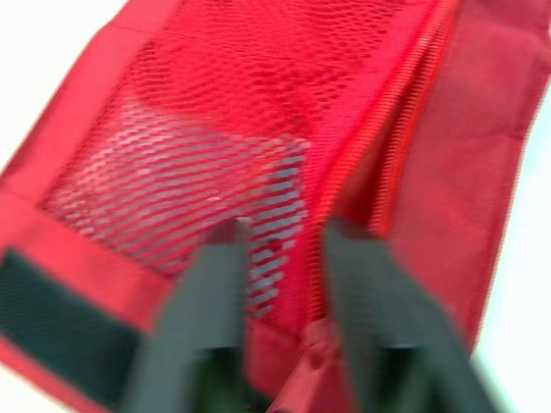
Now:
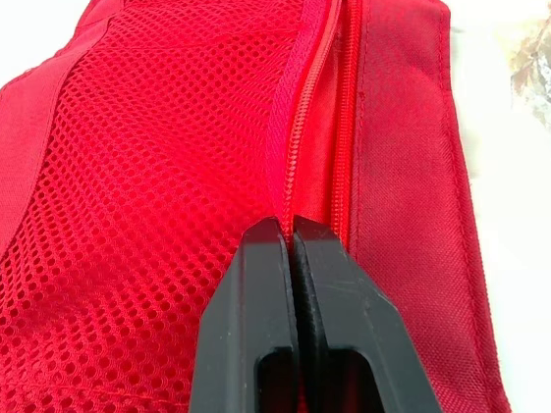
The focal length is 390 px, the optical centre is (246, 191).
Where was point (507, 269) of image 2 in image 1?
out of view
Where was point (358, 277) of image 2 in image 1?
on the gripper
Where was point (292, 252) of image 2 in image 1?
on the gripper
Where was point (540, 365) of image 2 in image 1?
out of view
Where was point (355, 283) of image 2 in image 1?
on the gripper
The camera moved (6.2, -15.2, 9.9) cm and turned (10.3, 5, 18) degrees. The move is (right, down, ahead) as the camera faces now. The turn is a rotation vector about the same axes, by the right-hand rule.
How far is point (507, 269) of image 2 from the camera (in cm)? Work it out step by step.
Same point in image 1: out of view, so can't triangulate
Depth by eye ≈ 10.4 cm
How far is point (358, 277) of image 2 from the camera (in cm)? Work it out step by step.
Same point in image 1: it moves with the camera, so can't triangulate
Depth by eye ≈ 6.7 cm
